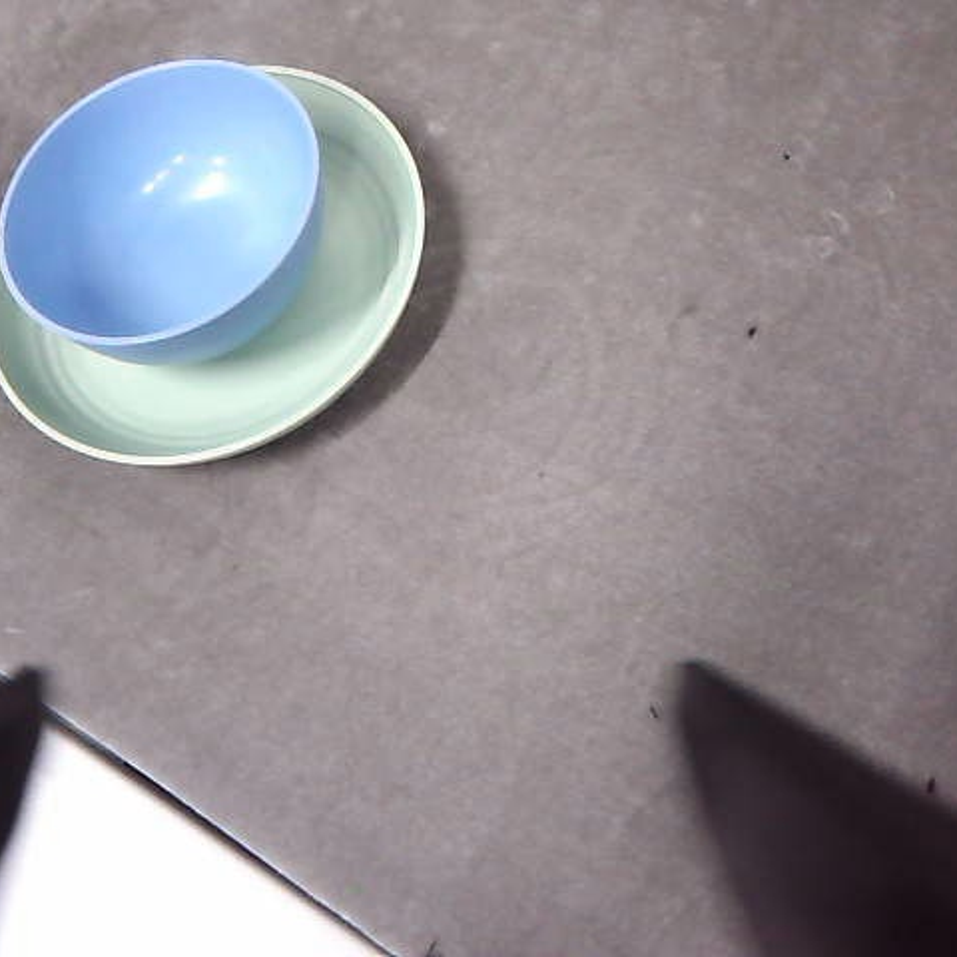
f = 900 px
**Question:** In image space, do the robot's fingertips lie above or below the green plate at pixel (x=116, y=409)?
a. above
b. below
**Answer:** b

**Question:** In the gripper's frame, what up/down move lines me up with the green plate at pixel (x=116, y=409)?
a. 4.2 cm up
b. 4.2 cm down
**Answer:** b

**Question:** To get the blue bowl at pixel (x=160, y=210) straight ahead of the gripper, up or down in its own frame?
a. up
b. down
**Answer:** a

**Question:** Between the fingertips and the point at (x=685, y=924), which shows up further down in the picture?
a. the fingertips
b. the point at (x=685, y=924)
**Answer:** b

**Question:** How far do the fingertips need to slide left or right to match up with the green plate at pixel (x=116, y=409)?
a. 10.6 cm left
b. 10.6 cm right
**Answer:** a

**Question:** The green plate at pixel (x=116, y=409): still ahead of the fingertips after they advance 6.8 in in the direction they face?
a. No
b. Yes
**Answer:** b

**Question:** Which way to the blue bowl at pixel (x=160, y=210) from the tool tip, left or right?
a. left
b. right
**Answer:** a

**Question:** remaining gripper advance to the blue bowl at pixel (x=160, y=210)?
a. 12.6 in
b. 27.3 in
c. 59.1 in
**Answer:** a

